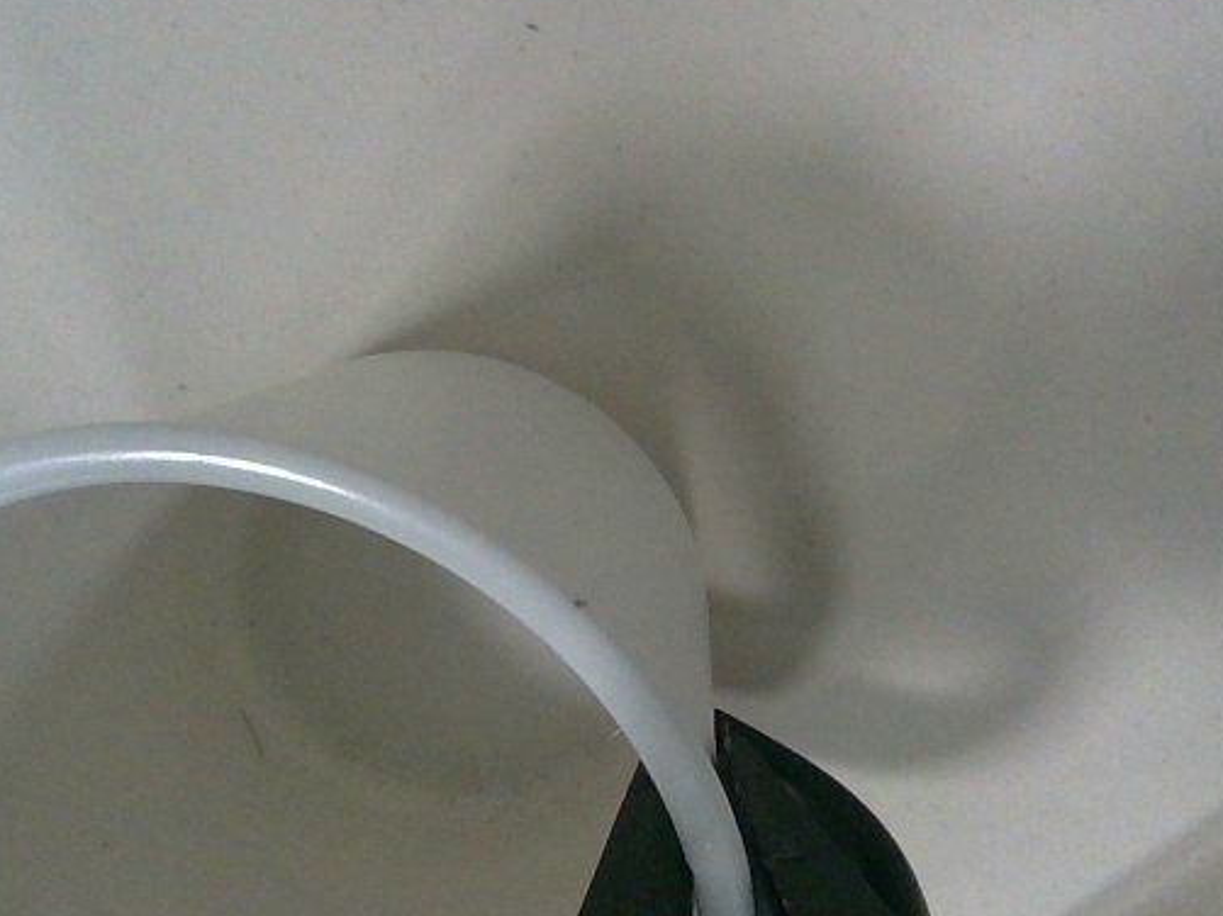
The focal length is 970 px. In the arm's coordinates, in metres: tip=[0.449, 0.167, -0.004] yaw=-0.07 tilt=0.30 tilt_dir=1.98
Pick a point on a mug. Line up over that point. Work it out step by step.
Mug: pixel (288, 751)
Where the gripper would land: (677, 589)
Offset right in the picture ≈ -0.067 m
Offset up in the picture ≈ -0.034 m
Picture right, in the arm's axes = (cos(yaw), sin(yaw)) = (cos(-0.07), sin(-0.07)) = (0.998, -0.070)
Picture up, in the arm's axes = (-sin(yaw), cos(yaw)) = (0.070, 0.998)
Move = offset right × picture right + offset up × picture up = -0.067 × (0.998, -0.070) + (-0.034) × (0.070, 0.998) = (-0.069, -0.029) m
Target = tip + move = (0.449, 0.167) + (-0.069, -0.029) = (0.380, 0.138) m
Length of the move = √((-0.069)² + (-0.029)²) = 0.075 m
Lined up before moving (within 0.02 m)? 0.075 ≥ 0.02, so no
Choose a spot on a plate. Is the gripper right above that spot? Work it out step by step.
Plate: pixel (895, 237)
Where the gripper would land: (677, 589)
Offset right in the picture ≈ 0.028 m
Offset up in the picture ≈ 0.055 m
Picture right, in the arm's axes = (cos(yaw), sin(yaw)) = (cos(-0.07), sin(-0.07)) = (0.998, -0.070)
Picture up, in the arm's axes = (-sin(yaw), cos(yaw)) = (0.070, 0.998)
Move = offset right × picture right + offset up × picture up = 0.028 × (0.998, -0.070) + 0.055 × (0.070, 0.998) = (0.032, 0.053) m
Target = tip + move = (0.449, 0.167) + (0.032, 0.053) = (0.481, 0.220) m
Length of the move = √(0.032² + 0.053²) = 0.062 m
Lined up (within 0.02 m)? 0.062 ≥ 0.02, so no
